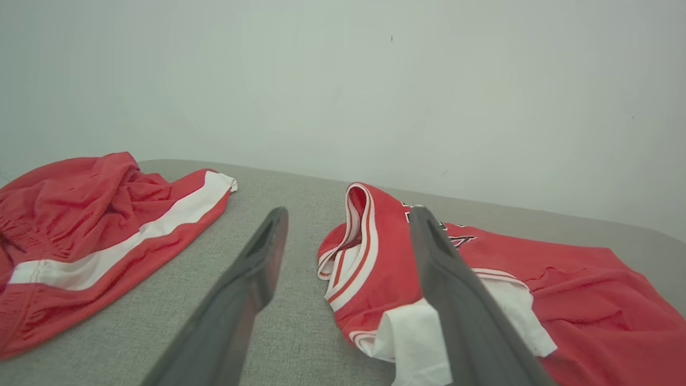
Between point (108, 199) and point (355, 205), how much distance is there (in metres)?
0.24

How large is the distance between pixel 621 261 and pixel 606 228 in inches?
6.04

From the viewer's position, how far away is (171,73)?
632mm

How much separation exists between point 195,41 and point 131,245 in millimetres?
491

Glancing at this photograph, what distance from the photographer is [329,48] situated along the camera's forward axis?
0.61m

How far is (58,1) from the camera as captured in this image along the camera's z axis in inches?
22.78

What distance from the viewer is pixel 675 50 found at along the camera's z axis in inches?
23.55

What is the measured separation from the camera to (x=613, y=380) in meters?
0.21

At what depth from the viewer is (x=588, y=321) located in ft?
0.85

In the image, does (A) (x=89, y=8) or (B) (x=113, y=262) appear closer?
(B) (x=113, y=262)

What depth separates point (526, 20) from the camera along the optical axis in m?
0.59

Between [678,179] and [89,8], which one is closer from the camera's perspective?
[89,8]

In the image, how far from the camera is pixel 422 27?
0.60 metres

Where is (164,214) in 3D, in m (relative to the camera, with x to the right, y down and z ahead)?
(-0.192, 0.024, 0.325)

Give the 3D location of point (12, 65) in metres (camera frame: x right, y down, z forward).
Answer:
(-0.709, -0.277, 0.624)

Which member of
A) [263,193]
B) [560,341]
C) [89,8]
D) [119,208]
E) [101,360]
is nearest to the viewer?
[101,360]

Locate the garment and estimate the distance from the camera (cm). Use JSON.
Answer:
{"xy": [601, 319], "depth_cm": 26.3}

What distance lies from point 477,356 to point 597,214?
2.999ft
